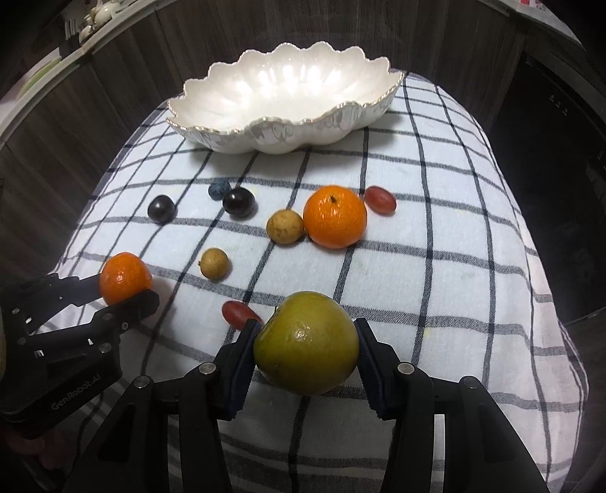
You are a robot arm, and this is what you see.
far object the spot at pixel 497,191 vs the mandarin @ 124,277: the spot at pixel 497,191
est. distance the spot at pixel 348,328 to the mandarin @ 124,277: 0.14 m
distance from camera to the yellow-green apple @ 306,343: 0.08 m
nearer the camera, the spot at pixel 348,328 or the spot at pixel 313,147: the spot at pixel 348,328
